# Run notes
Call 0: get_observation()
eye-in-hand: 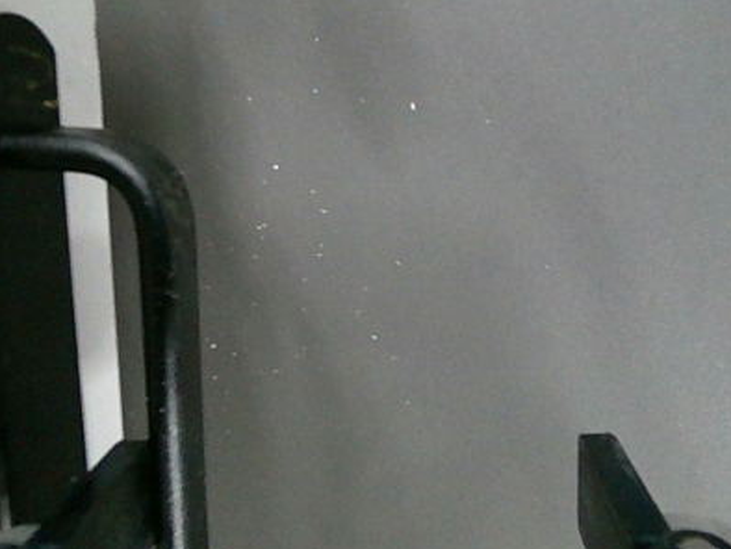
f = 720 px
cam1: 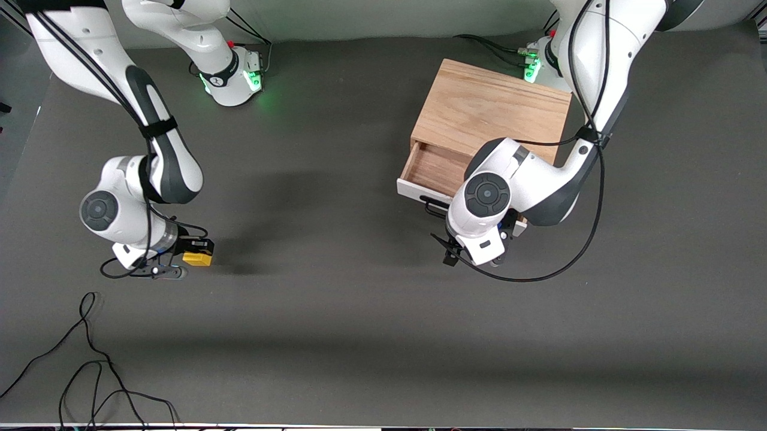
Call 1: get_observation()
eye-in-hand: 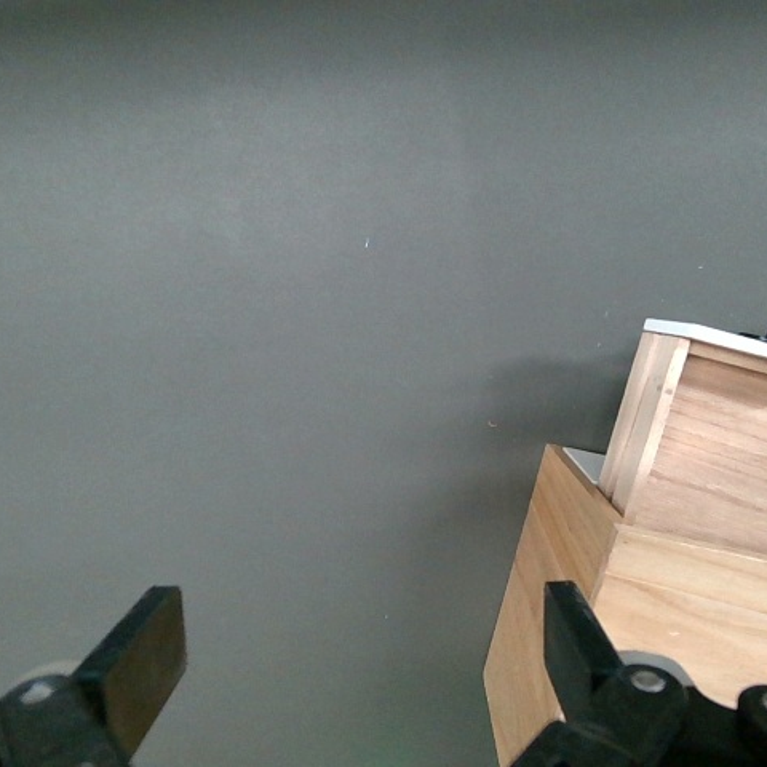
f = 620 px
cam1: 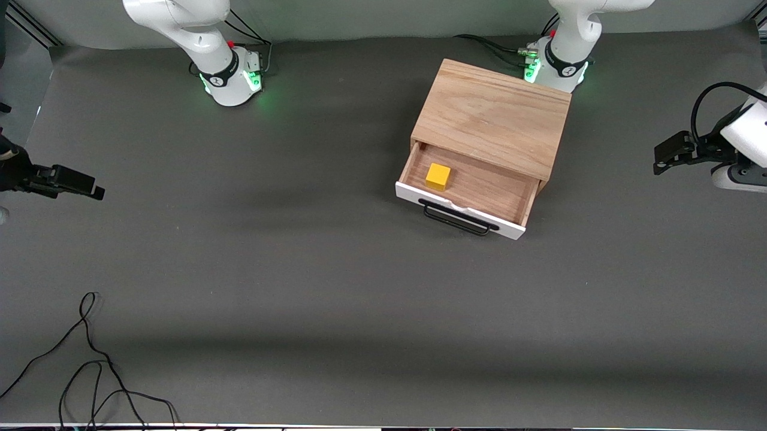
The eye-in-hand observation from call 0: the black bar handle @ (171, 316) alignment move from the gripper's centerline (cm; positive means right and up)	-3.4, 4.6
